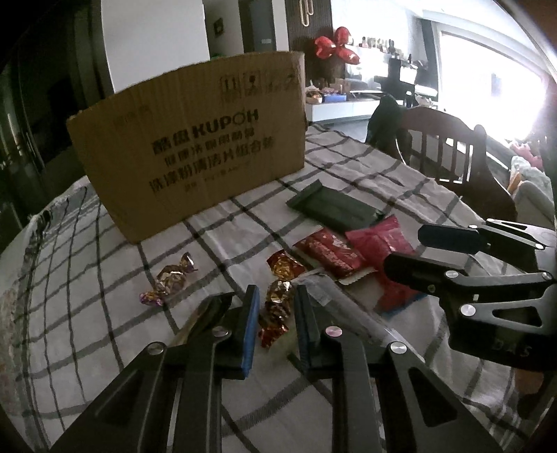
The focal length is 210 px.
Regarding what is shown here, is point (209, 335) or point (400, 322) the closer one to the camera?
point (209, 335)

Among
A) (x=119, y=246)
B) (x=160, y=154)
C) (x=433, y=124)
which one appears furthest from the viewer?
(x=433, y=124)

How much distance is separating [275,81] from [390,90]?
3.656 m

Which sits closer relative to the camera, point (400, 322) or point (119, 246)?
point (400, 322)

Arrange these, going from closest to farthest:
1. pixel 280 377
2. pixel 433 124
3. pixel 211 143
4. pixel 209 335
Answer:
pixel 209 335, pixel 280 377, pixel 211 143, pixel 433 124

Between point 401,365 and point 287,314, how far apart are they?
3.31 inches

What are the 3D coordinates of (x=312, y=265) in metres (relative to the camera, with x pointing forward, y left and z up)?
(0.164, -0.028, -0.022)

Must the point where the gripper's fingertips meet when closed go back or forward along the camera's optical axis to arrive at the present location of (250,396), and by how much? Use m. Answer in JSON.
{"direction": "back", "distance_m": 0.029}

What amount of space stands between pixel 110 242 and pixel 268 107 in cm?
23.4

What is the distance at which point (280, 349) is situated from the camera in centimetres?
12.1

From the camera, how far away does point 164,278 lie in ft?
0.472

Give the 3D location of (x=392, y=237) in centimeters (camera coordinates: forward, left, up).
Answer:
(14.3, -8.7, 0.0)

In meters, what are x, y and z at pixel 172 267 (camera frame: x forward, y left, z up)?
(0.152, 0.081, -0.024)

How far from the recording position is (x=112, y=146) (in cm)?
12.3

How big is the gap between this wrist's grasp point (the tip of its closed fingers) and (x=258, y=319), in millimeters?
23

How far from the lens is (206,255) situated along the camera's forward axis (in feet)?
0.586

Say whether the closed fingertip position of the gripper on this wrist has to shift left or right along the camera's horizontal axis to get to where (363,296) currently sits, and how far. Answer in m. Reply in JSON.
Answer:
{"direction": "right", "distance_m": 0.063}

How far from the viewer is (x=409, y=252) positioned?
13.5cm

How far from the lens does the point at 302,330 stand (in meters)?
0.082

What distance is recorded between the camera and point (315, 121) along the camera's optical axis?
6.506 feet

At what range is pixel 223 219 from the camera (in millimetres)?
210

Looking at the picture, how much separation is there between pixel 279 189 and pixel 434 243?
0.552 ft

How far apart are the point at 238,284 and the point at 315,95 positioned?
7.329ft

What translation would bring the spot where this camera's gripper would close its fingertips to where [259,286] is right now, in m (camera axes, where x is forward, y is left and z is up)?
(0.024, 0.012, -0.002)

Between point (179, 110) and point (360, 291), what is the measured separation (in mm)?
198

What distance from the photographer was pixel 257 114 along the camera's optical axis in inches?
7.03

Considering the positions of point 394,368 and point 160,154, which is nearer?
point 394,368
